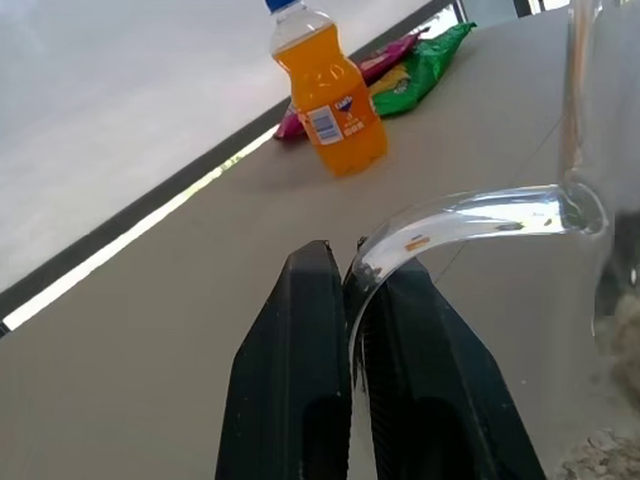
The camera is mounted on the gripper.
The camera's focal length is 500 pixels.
Operator: I'm trying to tell which is farther from the camera, the surface at (413, 339) or the surface at (177, 110).
Robot: The surface at (177, 110).
Operator: Please verify whether the lens is less than 1400 millimetres from the surface at (15, 96). Return a boolean.
Robot: True
Operator: What's the spatial distance between the surface at (433, 358) and the surface at (183, 81)?
Robot: ~716 millimetres.
Operator: Distance from camera to the surface at (433, 358): does it exceed 40 millimetres? Return a boolean.
Robot: True
Operator: From this vantage point, how far off is the surface at (135, 3)?
Robot: ~646 millimetres.
